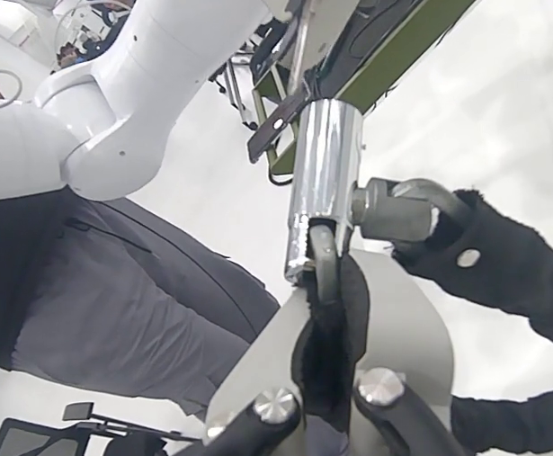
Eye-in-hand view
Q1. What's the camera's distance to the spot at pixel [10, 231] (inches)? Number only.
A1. 28.2

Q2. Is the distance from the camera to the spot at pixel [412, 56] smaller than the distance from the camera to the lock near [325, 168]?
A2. no

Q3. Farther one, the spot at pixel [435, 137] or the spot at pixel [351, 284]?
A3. spot at pixel [435, 137]

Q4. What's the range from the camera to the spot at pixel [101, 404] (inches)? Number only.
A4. 99.8

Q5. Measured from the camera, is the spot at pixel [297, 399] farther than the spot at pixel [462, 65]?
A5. no

